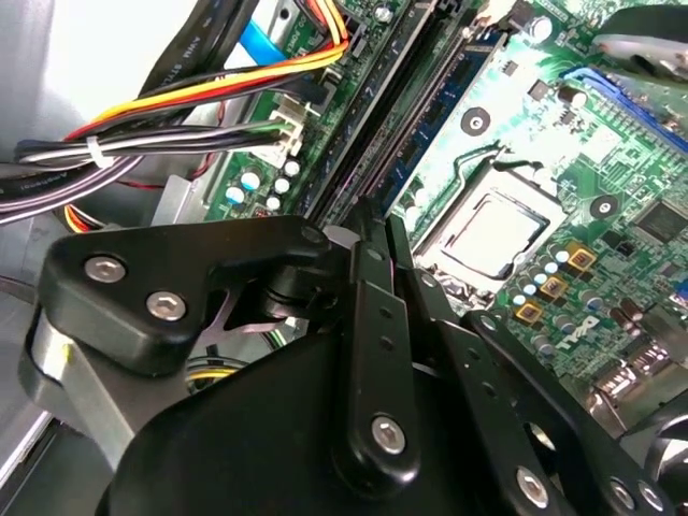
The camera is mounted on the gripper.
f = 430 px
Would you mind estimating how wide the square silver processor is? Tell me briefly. Approximately 0.054 m.
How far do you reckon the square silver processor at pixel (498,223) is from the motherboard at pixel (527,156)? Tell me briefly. Looks like 0.031 m.
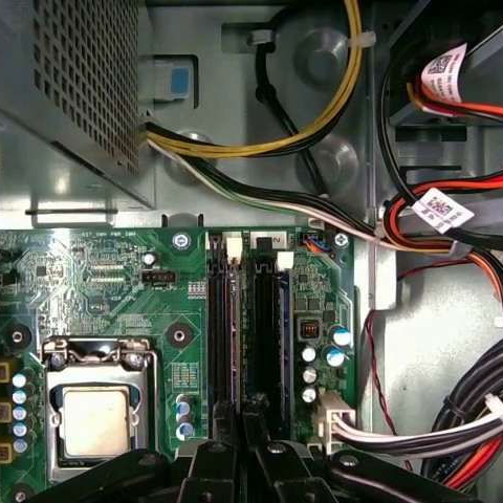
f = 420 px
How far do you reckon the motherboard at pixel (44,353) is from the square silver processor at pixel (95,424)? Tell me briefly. Looks like 0.039 m.
